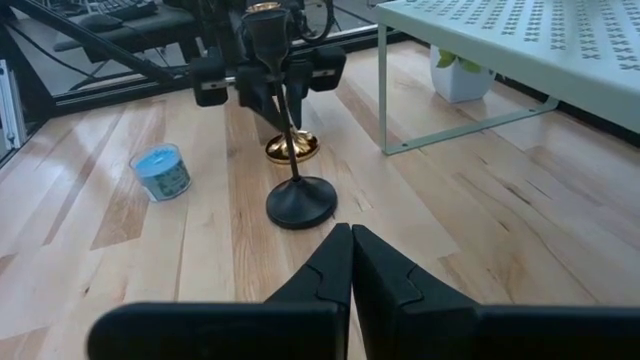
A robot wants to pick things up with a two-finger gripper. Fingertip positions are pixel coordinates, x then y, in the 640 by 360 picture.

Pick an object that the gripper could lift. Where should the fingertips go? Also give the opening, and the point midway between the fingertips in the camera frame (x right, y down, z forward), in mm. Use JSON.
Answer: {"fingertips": [[275, 142], [304, 136]], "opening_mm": 25, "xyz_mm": [-26, -35, 272]}

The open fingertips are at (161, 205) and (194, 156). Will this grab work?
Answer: Yes

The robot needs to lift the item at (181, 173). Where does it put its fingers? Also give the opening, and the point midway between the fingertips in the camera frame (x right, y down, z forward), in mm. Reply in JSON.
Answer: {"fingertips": [[133, 193], [197, 166]], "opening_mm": 71, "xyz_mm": [-171, -3, 361]}

